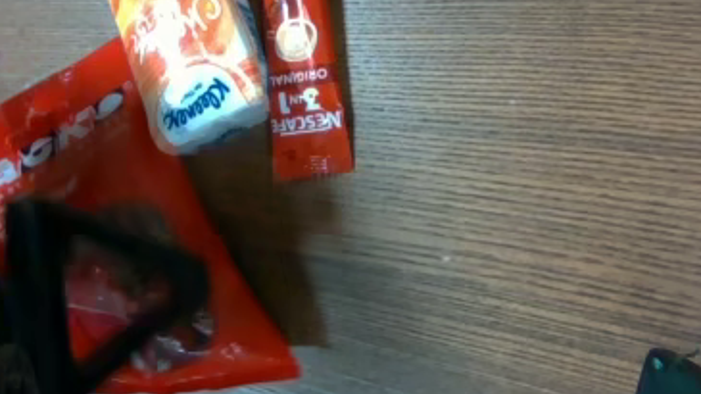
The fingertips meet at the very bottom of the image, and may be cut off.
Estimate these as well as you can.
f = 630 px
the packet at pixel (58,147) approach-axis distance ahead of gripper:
17 cm.
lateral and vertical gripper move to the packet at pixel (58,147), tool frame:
12 cm left / 4 cm down.
